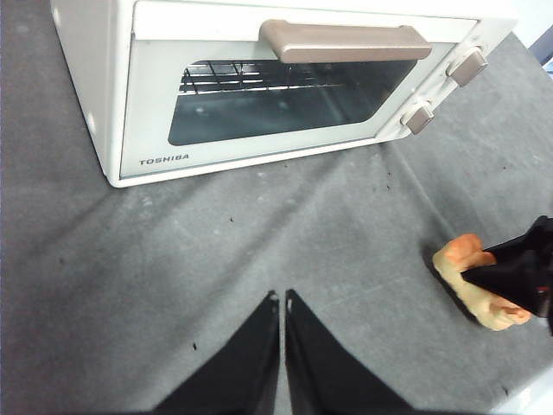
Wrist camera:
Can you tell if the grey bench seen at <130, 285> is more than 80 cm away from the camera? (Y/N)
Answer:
N
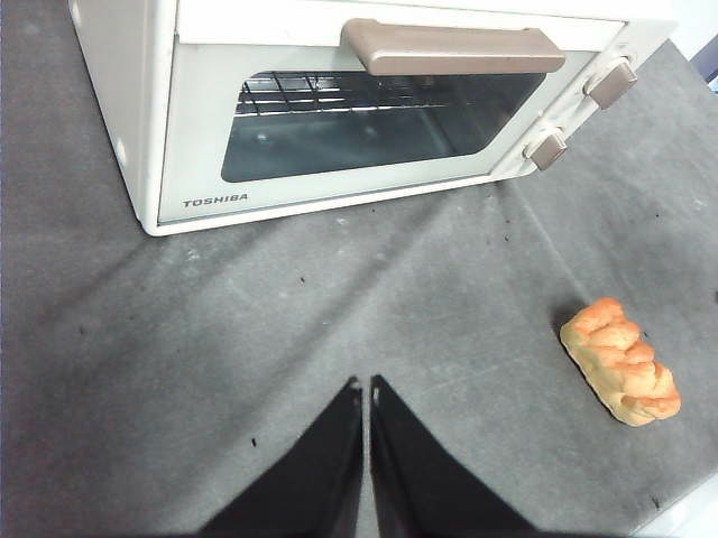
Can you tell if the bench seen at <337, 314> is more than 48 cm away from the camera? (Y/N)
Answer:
N
